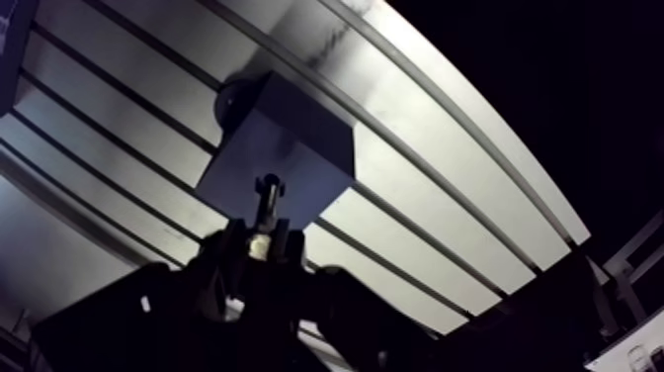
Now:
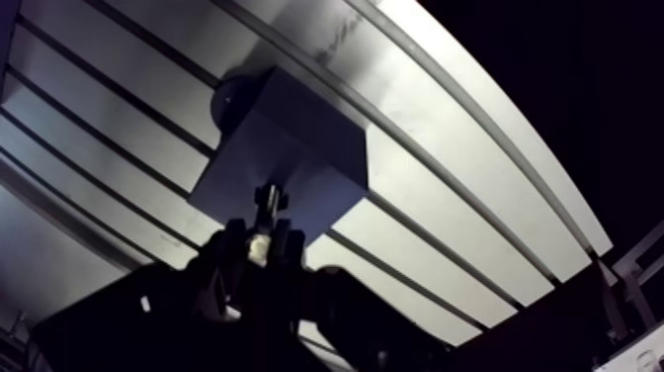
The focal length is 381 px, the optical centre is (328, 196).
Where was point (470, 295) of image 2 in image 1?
[455, 283]
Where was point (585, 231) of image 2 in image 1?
[563, 221]
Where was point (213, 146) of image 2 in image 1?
[216, 144]
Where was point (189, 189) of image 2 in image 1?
[193, 184]
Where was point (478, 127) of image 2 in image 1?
[456, 124]
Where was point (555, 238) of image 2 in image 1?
[534, 229]
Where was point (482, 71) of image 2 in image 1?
[459, 74]
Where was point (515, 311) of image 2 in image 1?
[499, 299]
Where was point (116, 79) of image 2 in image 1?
[125, 82]
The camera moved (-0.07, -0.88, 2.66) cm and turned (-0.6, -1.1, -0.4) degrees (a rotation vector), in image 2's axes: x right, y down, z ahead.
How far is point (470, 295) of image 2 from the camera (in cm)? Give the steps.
Same point in image 1: (455, 283)
Lens distortion: too large to triangulate
Depth by eye ≈ 35.2 cm
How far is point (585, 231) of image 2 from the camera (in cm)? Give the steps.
Same point in image 1: (563, 221)
Lens distortion: too large to triangulate
Depth by eye ≈ 29.4 cm
